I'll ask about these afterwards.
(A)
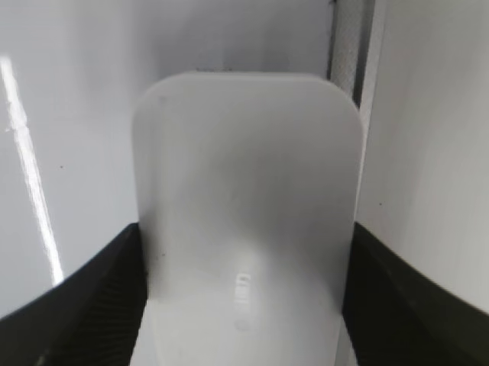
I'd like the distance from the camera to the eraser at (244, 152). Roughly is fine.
10 centimeters
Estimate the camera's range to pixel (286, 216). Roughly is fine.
11 centimeters
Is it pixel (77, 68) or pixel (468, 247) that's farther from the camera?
pixel (468, 247)
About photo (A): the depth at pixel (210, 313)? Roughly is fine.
12 centimeters
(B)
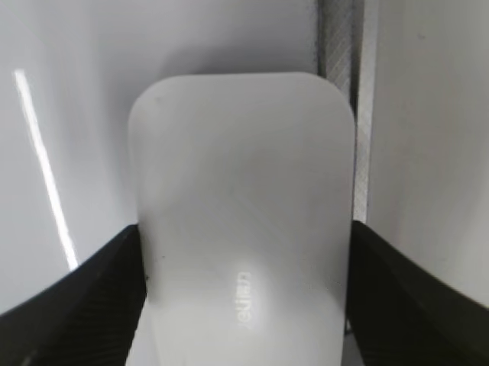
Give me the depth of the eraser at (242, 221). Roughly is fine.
10 centimeters
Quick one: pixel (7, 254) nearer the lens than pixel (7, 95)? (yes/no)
no
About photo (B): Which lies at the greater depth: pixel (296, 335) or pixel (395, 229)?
pixel (395, 229)
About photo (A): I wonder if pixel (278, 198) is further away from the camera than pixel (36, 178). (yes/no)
no
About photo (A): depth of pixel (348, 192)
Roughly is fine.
11 centimeters
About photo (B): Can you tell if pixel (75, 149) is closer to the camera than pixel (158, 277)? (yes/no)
no
